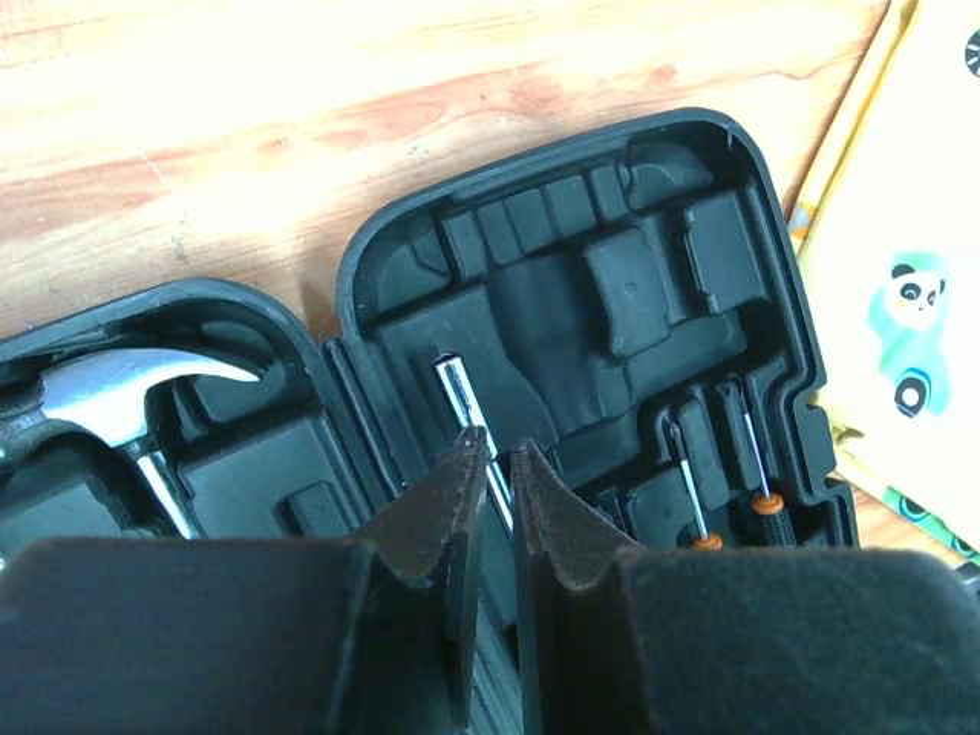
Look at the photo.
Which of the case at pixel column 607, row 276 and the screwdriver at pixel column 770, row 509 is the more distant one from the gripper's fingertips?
screwdriver
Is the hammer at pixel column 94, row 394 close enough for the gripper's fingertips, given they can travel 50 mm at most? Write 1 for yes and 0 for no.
0
